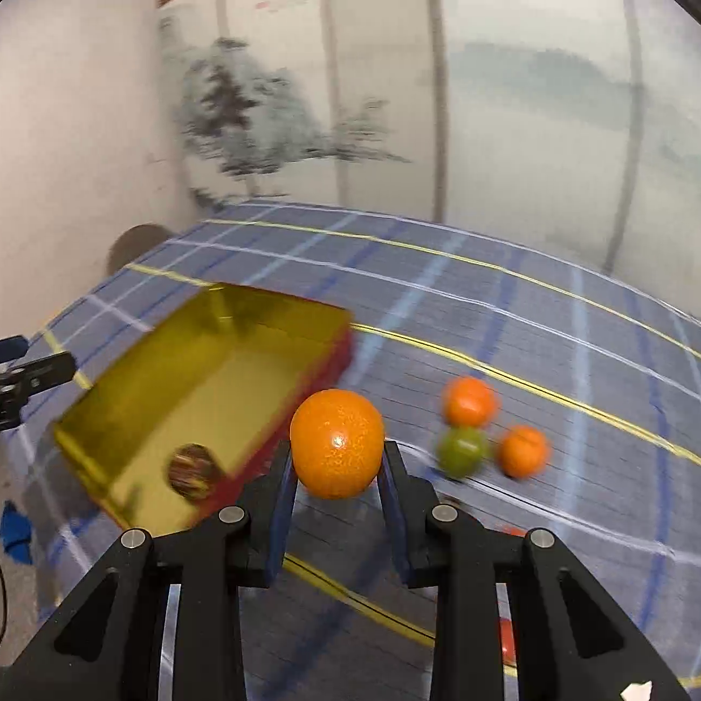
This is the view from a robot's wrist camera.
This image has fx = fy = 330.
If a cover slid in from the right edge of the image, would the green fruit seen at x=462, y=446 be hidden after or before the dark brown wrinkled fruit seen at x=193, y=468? Before.
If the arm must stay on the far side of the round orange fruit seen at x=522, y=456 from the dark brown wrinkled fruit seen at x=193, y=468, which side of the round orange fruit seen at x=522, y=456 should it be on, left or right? Right.
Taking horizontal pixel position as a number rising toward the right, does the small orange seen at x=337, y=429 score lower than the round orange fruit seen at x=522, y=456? Yes.
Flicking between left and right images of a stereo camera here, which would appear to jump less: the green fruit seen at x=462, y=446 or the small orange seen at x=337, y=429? The green fruit.
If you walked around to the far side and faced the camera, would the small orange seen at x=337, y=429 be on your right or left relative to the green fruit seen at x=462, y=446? Right.
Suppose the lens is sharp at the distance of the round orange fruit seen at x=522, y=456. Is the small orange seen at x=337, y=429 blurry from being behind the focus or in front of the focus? In front of the focus.
